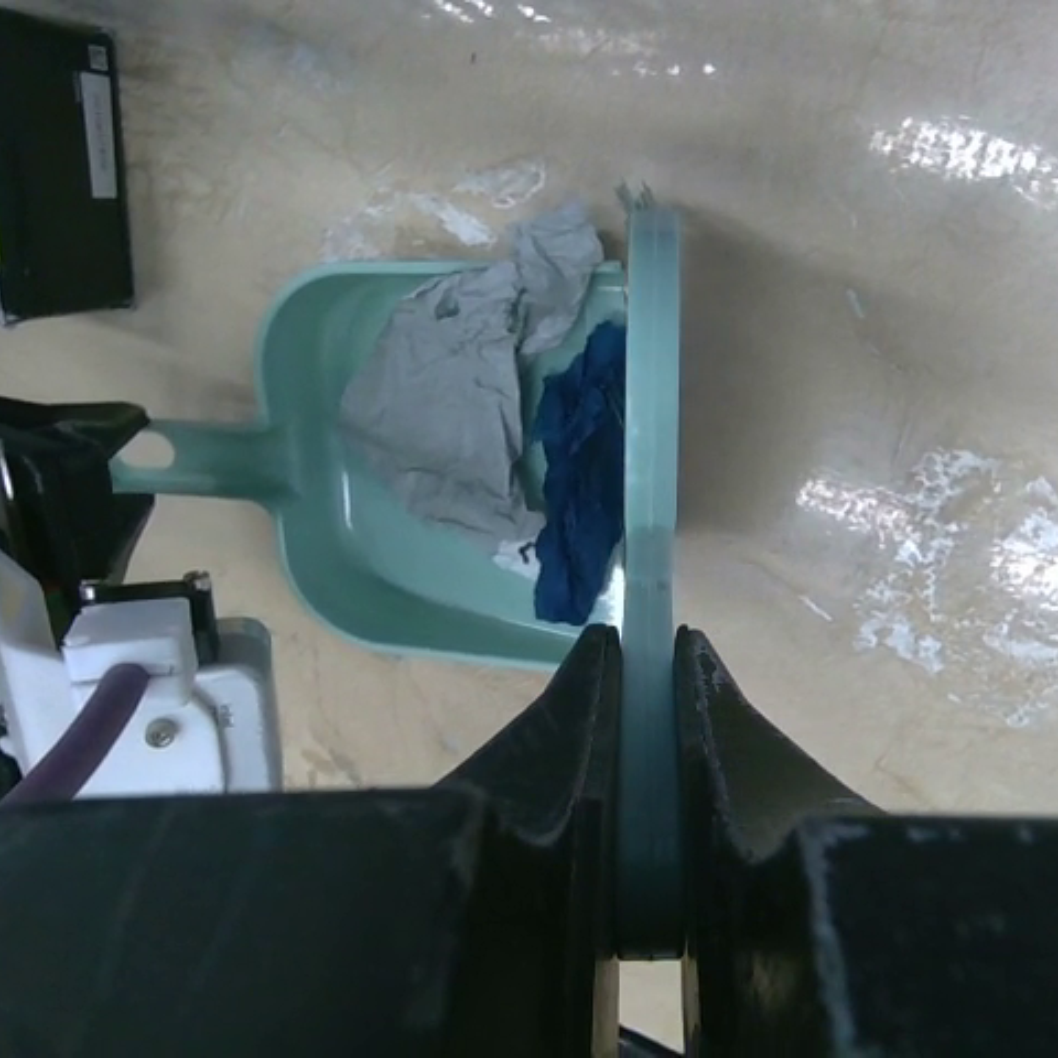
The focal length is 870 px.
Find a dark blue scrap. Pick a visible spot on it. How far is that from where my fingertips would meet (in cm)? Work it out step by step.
Where the fingertips would meet: at (650, 647), depth ≈ 14.9 cm
Dark blue scrap: at (585, 397), depth ≈ 27.9 cm
Forward = object depth - fingertip depth = 27.9 - 14.9 = 13.0 cm
Right of the fingertips ≈ -2.2 cm
Down from the fingertips ≈ -6.4 cm
Total distance = √(forward² + right² + down²) = √(13.0² + (-2.2)² + (-6.4)²) = 14.7 cm
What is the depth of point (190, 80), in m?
0.30
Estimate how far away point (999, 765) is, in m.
0.29
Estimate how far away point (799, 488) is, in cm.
27.9
